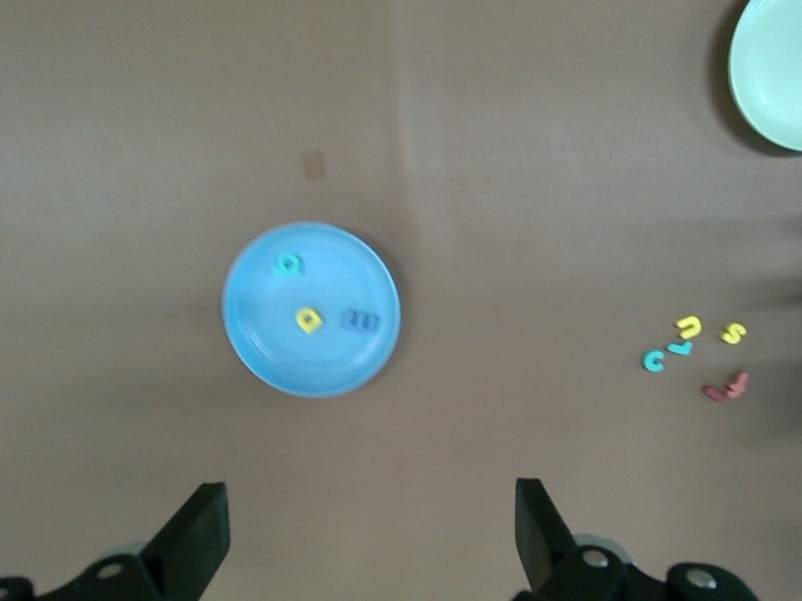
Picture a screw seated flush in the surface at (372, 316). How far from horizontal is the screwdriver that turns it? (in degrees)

85

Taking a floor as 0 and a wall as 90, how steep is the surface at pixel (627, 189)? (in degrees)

0

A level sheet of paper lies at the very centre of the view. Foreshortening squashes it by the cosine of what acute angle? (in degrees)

9

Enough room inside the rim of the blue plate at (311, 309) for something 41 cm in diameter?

no

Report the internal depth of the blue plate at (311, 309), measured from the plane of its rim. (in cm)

2

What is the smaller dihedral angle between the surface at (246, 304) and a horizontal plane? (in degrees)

26

